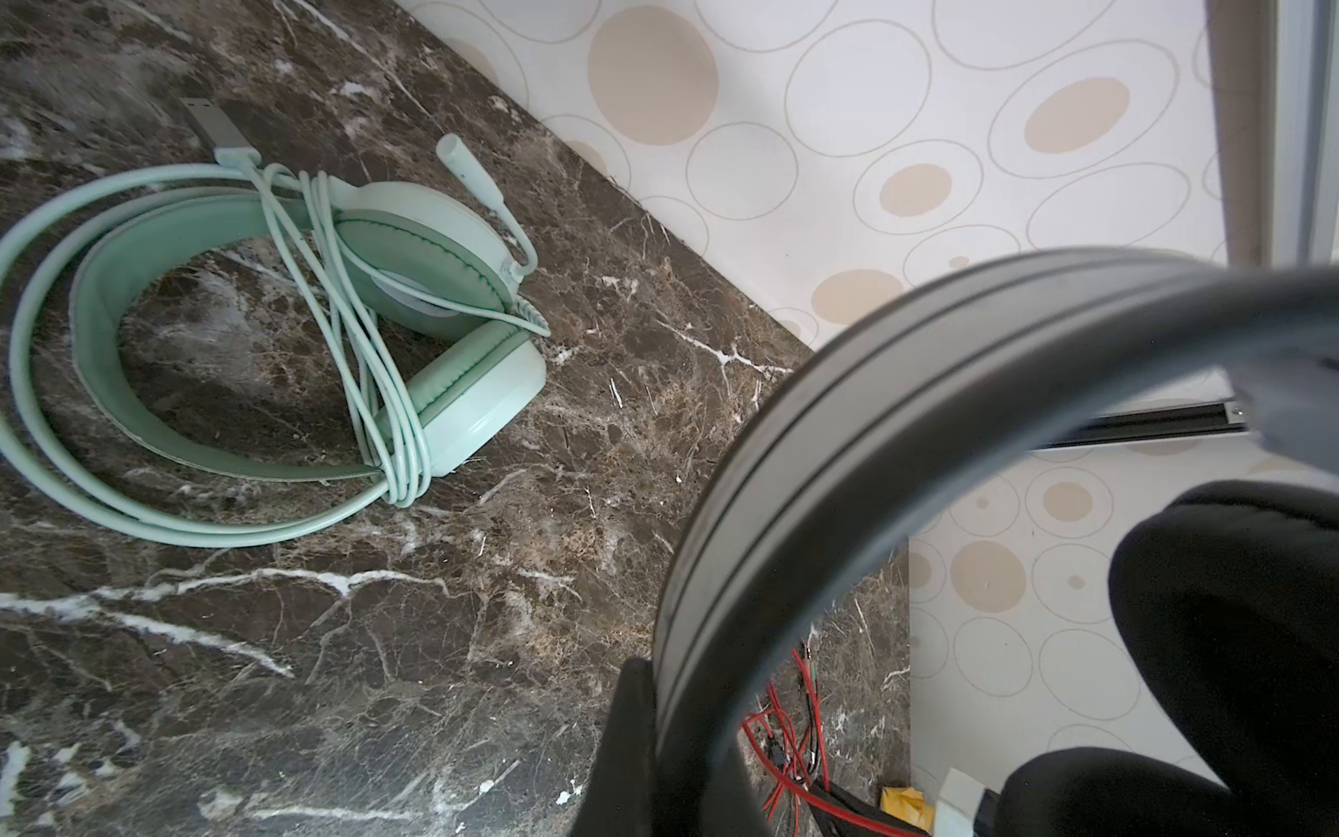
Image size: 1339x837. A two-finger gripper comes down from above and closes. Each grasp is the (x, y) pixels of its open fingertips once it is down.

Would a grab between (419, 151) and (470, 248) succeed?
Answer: Yes

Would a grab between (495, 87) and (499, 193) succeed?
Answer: No

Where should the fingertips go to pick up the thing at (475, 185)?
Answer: [[451, 272], [489, 157]]

